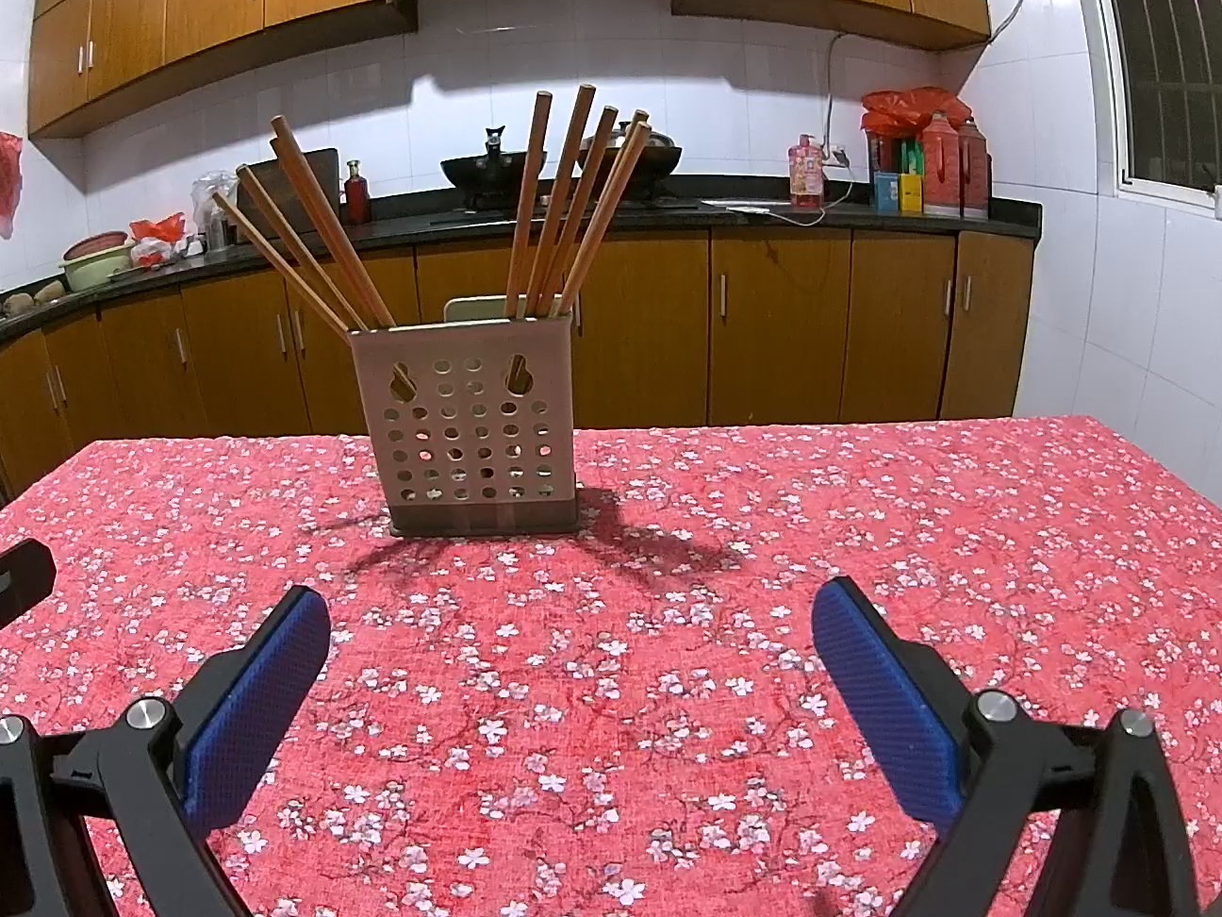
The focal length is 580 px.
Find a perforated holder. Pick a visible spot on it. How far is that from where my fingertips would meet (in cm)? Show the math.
Where the fingertips would meet: at (576, 579), depth ≈ 12.9 cm
Perforated holder: at (466, 405), depth ≈ 34.3 cm
Forward = object depth - fingertip depth = 34.3 - 12.9 = 21.4 cm
Right of the fingertips ≈ -6.4 cm
Down from the fingertips ≈ -4.5 cm
Total distance = sqrt(forward^2 + right^2 + down^2) = sqrt(21.4^2 + (-6.4)^2 + (-4.5)^2) = 22.8 cm
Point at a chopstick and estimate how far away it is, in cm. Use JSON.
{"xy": [518, 251], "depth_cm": 29.5}
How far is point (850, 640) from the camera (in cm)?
9.1
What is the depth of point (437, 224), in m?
1.509
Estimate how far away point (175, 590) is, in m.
0.310
